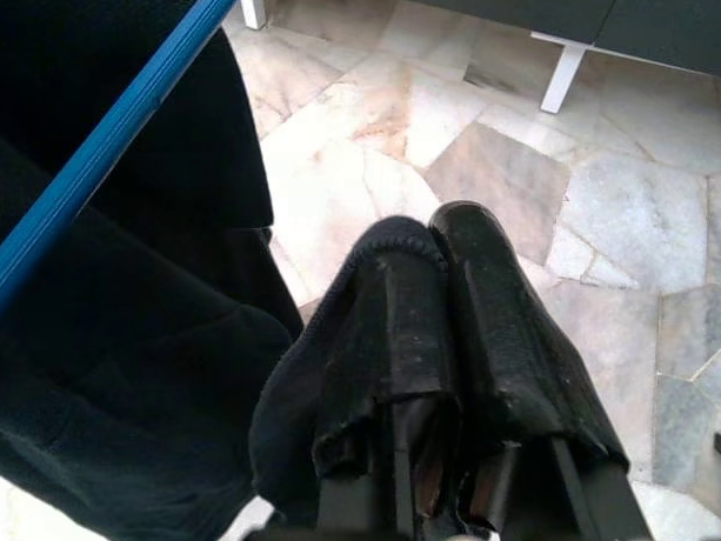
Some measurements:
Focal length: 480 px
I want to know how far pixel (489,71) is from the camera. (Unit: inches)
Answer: Pixel (489,71) sits about 44 in away.
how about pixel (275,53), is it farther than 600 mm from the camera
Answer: yes
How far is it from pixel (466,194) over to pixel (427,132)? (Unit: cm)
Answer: I'd say 18 cm.
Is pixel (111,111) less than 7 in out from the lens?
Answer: yes
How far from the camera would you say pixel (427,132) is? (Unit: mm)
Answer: I'd estimate 1021 mm.
